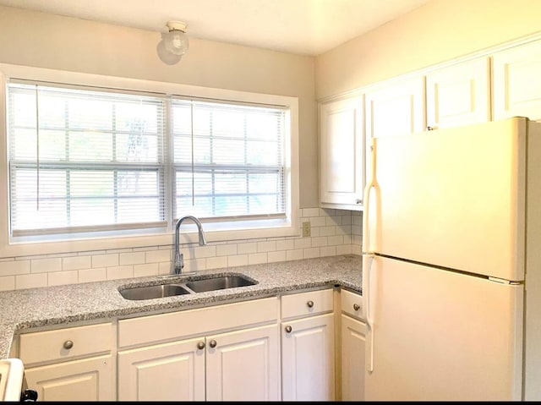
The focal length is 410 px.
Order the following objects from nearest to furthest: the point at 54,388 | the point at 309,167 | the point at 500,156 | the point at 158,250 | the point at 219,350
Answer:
the point at 500,156, the point at 54,388, the point at 219,350, the point at 158,250, the point at 309,167

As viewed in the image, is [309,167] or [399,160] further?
[309,167]

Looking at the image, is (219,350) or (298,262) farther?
(298,262)

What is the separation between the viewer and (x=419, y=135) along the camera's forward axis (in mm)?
1684

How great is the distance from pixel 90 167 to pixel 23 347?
1.03 metres

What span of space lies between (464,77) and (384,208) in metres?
0.77

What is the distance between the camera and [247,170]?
9.23 ft

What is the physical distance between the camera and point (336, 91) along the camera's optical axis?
2801 millimetres

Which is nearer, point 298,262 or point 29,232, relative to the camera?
point 29,232

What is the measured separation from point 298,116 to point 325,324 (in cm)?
143

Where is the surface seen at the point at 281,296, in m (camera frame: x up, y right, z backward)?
(-0.51, 0.06, -2.23)

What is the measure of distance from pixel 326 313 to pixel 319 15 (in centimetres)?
167

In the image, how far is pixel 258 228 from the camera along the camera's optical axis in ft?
9.10

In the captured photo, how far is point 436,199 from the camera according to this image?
160cm

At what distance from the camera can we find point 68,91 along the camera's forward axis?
2.26 metres

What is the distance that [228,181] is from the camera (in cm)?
274

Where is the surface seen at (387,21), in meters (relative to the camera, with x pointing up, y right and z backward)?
(1.05, 0.68, -2.39)

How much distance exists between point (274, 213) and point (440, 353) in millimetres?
1538

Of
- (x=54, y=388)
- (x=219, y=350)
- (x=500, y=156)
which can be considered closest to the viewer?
(x=500, y=156)

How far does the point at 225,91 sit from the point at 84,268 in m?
1.35

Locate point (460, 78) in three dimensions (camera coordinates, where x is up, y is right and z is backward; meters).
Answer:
(0.60, 0.92, -2.00)

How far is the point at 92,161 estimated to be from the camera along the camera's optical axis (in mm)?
2334

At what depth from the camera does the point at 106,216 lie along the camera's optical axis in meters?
2.38
